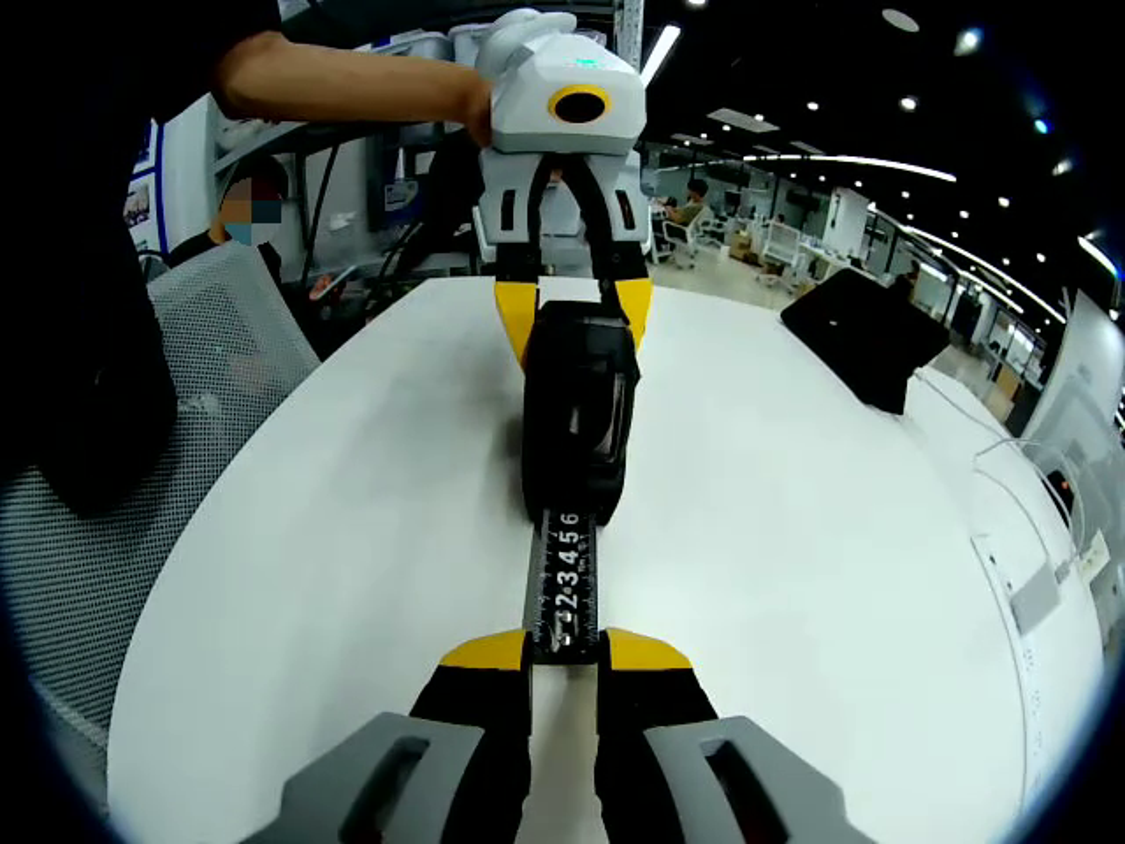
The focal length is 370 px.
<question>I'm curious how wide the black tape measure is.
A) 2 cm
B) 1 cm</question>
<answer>A) 2 cm</answer>
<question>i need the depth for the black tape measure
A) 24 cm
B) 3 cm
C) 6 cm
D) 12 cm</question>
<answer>D) 12 cm</answer>
